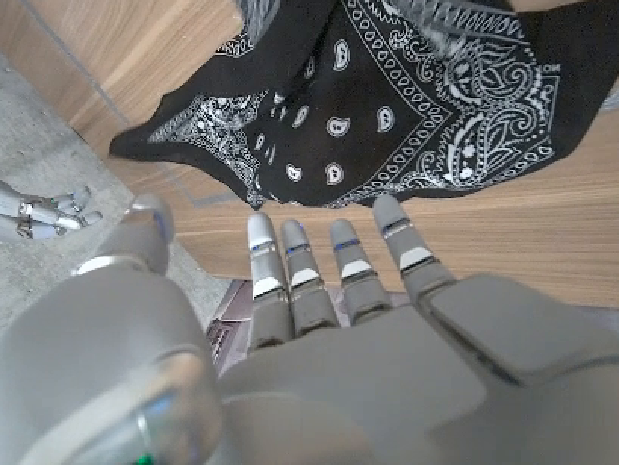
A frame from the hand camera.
Question: Depth estimate for the spot at pixel column 227, row 364, please. [metres] Round it.
Answer: Approximately 0.75 meters

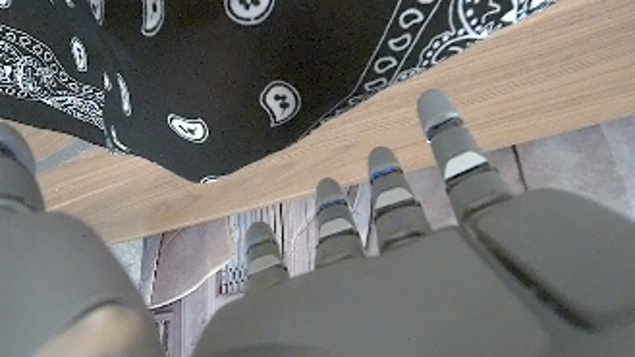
Question: Depth estimate for the spot at pixel column 331, row 161, please. [metres] Round it.
Answer: Approximately 0.48 meters

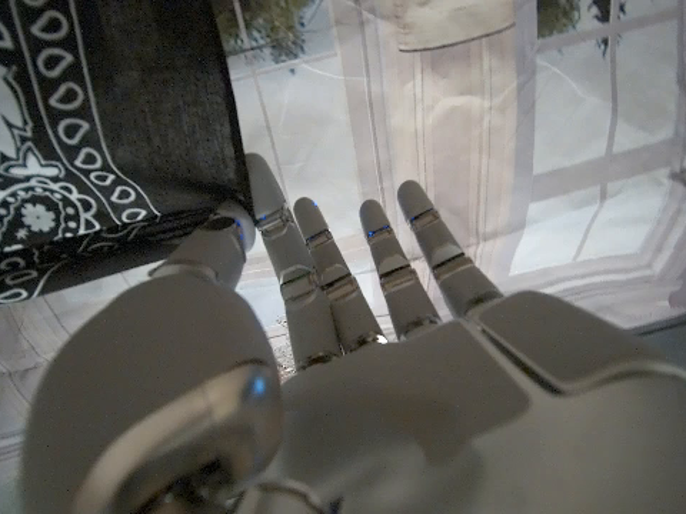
Question: Depth estimate for the spot at pixel column 465, row 47, please. [metres] Round it.
Answer: Approximately 0.31 meters

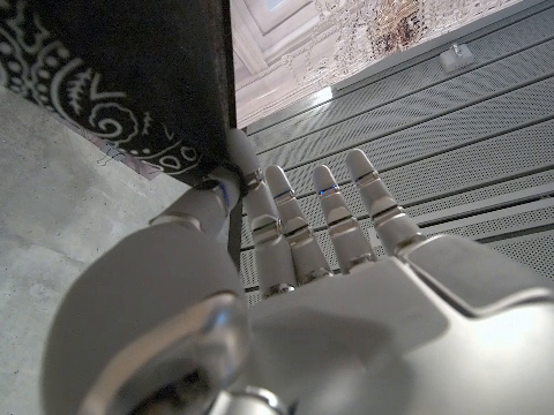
Question: Depth estimate for the spot at pixel column 106, row 190, please. [metres] Round it.
Answer: Approximately 0.82 meters

